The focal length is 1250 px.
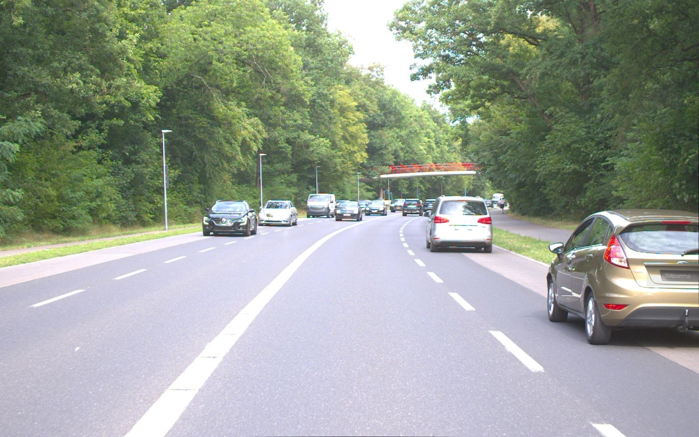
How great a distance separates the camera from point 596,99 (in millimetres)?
72948

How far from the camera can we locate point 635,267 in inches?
483

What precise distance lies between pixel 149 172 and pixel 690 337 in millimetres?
56863

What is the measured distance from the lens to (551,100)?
72252mm

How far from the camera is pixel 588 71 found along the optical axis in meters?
64.4

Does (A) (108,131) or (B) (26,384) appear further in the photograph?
(A) (108,131)

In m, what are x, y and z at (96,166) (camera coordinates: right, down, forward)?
(-11.08, -2.07, 55.08)

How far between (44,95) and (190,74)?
2863cm

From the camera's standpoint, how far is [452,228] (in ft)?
119

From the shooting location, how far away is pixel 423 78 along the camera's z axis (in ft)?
247

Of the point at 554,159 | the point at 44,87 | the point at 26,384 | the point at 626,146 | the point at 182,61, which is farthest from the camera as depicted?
the point at 182,61

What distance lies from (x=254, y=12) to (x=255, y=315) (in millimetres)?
57514

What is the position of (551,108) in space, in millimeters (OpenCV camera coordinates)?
(11748, -6028, 71677)

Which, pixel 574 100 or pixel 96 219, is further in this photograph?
pixel 574 100

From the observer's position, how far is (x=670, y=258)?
39.8 feet

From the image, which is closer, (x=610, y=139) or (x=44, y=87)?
(x=44, y=87)

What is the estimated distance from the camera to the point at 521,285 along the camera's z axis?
884 inches

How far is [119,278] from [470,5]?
50828 mm

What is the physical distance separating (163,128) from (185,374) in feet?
213

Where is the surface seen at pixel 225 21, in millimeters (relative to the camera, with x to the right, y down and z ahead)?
(-7037, -11097, 72436)

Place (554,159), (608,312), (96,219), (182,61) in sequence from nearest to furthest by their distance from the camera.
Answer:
(608,312) < (96,219) < (554,159) < (182,61)

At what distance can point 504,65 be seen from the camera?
7148 cm

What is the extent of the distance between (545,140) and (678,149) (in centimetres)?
3372
